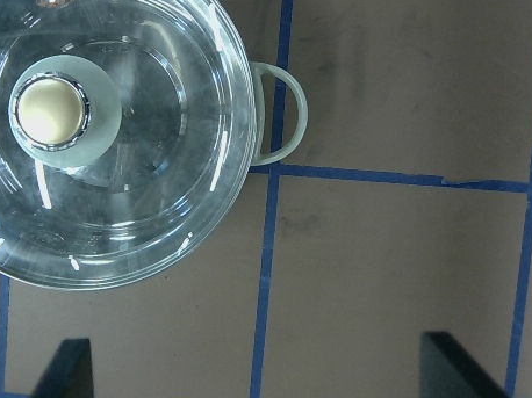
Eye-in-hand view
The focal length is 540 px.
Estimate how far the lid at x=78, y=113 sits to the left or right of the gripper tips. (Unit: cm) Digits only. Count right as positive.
-8.8
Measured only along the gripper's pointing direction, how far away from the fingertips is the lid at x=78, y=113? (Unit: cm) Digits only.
14.9
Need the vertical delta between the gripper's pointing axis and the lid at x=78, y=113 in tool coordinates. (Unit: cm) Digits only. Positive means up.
+6.4
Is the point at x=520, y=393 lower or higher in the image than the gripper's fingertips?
lower
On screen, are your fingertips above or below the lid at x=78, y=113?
below
